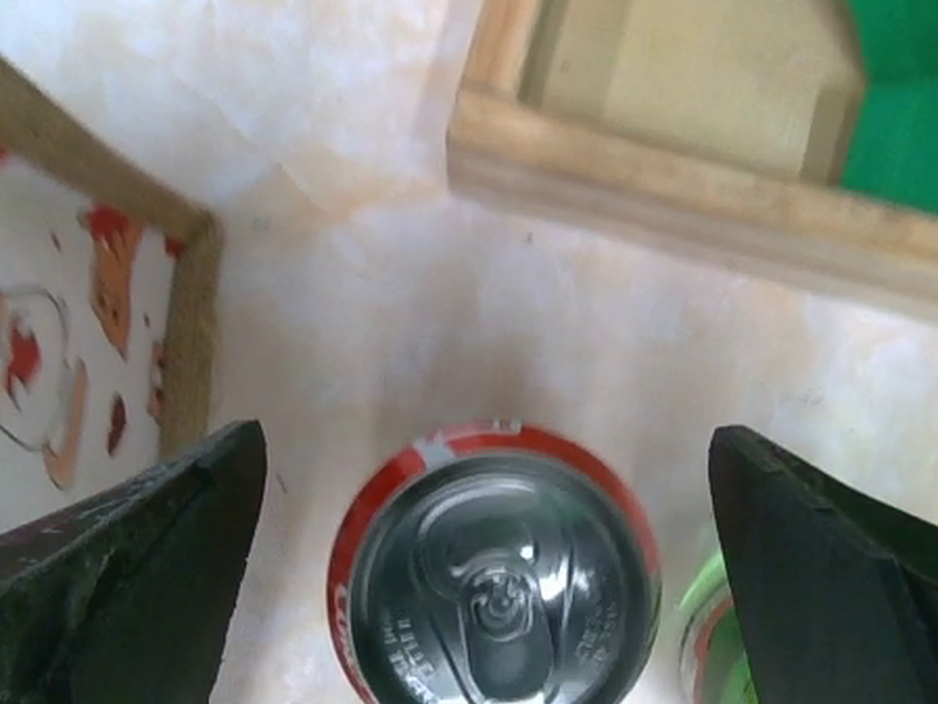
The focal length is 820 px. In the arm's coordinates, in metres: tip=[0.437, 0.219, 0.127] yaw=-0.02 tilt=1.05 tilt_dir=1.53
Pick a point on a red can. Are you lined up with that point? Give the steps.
Red can: at (494, 600)
Spot straight below the gripper: (489, 441)
Gap right in the picture ≈ 0.001 m
Gap up in the picture ≈ -0.028 m
Picture right, in the arm's axes = (cos(yaw), sin(yaw)) = (cos(-0.02), sin(-0.02)) = (1.000, -0.020)
Picture up, in the arm's axes = (-sin(yaw), cos(yaw)) = (0.020, 1.000)
Move = gap right × picture right + gap up × picture up = 0.001 × (1.000, -0.020) + (-0.028) × (0.020, 1.000) = (0.000, -0.028) m
New position = tip + move = (0.437, 0.219) + (0.000, -0.028) = (0.437, 0.191) m
Length of the move = √(0.000² + (-0.028)²) = 0.028 m
Lined up (within 0.02 m)? 0.028 ≥ 0.02, so no
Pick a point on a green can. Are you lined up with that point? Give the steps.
Green can: at (709, 659)
Spot straight below the gripper: (489, 441)
Gap right in the picture ≈ 0.062 m
Gap up in the picture ≈ -0.054 m
Picture right, in the arm's axes = (cos(yaw), sin(yaw)) = (cos(-0.02), sin(-0.02)) = (1.000, -0.020)
Picture up, in the arm's axes = (-sin(yaw), cos(yaw)) = (0.020, 1.000)
Move = gap right × picture right + gap up × picture up = 0.062 × (1.000, -0.020) + (-0.054) × (0.020, 1.000) = (0.061, -0.055) m
New position = tip + move = (0.437, 0.219) + (0.061, -0.055) = (0.498, 0.164) m
Length of the move = √(0.061² + (-0.055)²) = 0.082 m
Lined up (within 0.02 m)? 0.082 ≥ 0.02, so no
